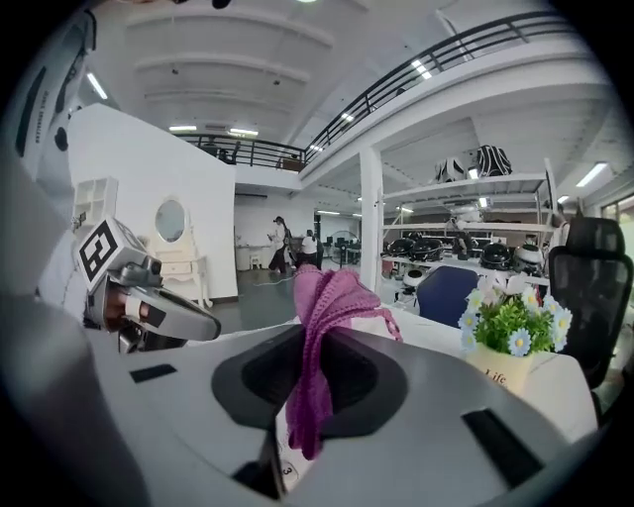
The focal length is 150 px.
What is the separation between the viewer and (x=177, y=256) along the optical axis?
146.3cm

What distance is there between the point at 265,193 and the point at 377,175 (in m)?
3.416

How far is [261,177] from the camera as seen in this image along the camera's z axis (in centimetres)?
345.1

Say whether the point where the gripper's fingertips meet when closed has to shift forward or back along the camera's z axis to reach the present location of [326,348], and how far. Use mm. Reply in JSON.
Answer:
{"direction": "back", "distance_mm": 18}

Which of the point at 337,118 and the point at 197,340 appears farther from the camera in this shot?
the point at 337,118

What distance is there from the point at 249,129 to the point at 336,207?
463.5 cm

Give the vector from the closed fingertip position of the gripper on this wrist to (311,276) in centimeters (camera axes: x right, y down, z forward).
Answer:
(0.4, -3.4, 0.1)

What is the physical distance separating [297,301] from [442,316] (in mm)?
1033

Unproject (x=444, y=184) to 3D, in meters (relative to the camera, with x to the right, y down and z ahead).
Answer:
(1.324, -0.687, 1.182)

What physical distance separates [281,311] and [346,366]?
2141 millimetres

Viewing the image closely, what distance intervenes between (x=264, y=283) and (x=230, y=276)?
1.168m

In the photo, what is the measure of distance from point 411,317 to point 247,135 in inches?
277.97

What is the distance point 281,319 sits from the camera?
179.7 cm

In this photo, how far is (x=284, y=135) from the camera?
4933 mm

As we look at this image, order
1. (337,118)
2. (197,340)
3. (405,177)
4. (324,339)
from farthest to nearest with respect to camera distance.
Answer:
(405,177)
(337,118)
(197,340)
(324,339)

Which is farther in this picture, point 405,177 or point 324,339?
point 405,177

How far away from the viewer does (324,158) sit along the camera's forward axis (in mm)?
2812

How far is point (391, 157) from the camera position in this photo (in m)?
2.455

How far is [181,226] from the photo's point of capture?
1.640 m

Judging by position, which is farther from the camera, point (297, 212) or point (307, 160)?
point (297, 212)

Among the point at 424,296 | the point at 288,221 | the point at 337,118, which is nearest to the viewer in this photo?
the point at 424,296

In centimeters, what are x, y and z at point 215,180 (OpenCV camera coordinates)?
(-144.6, -101.9, 180.4)

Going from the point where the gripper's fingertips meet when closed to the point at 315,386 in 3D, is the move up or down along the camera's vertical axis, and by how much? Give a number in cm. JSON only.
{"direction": "down", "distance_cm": 5.2}

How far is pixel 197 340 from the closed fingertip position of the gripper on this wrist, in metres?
0.123

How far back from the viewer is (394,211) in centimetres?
477.7

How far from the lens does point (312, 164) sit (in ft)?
10.626

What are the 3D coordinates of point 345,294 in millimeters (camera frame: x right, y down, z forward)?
(21, 31, 102)
